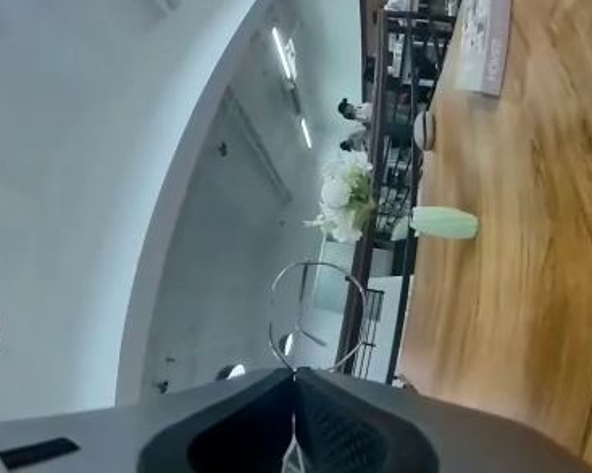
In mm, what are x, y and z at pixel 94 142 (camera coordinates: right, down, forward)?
(-1852, -898, 1821)

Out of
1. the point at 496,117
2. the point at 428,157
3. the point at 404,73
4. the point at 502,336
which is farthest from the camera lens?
the point at 404,73

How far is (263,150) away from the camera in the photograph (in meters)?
5.325

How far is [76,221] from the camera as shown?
1583mm

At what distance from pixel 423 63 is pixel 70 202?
154.14 inches

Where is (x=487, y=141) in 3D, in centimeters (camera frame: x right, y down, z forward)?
(35.1, -18.0, 37.3)

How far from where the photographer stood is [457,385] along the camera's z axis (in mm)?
331

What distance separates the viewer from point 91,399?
113.6 cm

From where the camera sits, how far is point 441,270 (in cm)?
55.9

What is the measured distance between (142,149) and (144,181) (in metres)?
0.317

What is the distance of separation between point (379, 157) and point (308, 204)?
17.177 feet

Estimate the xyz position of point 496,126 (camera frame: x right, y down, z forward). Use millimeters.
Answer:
(347, -196, 343)

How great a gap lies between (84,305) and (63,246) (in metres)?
0.641

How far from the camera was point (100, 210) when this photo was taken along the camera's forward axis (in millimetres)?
1528

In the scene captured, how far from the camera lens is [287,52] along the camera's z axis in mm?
4558

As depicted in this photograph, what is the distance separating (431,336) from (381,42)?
1.842 metres

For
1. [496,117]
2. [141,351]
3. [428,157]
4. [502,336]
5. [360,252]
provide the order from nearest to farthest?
[502,336] < [496,117] < [428,157] < [360,252] < [141,351]

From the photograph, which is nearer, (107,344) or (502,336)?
(502,336)

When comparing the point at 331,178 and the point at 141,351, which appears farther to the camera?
the point at 141,351

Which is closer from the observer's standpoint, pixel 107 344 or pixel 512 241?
pixel 512 241

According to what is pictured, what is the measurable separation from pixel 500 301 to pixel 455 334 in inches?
6.11

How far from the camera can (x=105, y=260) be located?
138.1 centimetres

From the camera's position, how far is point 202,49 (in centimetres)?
182.1
